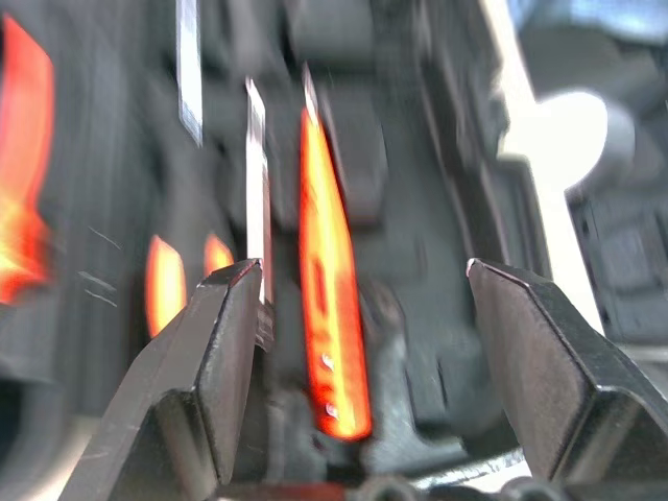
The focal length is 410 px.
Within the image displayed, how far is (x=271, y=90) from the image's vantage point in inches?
5.80

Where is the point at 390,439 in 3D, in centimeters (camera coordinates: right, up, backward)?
(1.6, -5.5, -11.9)

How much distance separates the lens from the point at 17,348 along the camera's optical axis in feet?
0.355

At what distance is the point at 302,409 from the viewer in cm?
11.9

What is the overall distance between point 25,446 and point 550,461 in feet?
0.393

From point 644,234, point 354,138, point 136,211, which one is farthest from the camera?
point 644,234

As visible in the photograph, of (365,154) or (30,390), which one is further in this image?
(365,154)

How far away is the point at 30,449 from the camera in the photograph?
101 mm

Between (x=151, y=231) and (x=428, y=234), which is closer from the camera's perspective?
(x=151, y=231)

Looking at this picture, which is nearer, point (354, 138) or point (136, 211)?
point (136, 211)

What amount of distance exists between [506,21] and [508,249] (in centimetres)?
14.3

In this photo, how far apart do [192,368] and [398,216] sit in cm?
10.5

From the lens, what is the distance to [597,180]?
1.077 feet

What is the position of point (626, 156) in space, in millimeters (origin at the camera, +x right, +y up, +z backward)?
(227, 74, -319)

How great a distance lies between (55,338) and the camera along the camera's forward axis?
10.7 centimetres

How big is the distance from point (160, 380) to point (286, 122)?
0.101 metres

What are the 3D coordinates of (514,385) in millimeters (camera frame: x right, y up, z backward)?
(44, -34, -102)

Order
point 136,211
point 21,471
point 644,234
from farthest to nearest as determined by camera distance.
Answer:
point 644,234 → point 136,211 → point 21,471

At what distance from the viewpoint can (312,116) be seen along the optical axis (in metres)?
0.148

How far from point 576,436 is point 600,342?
1.6 cm

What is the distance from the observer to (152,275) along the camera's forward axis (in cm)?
11.9

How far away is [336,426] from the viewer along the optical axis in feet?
0.383

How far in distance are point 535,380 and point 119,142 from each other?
0.427ft
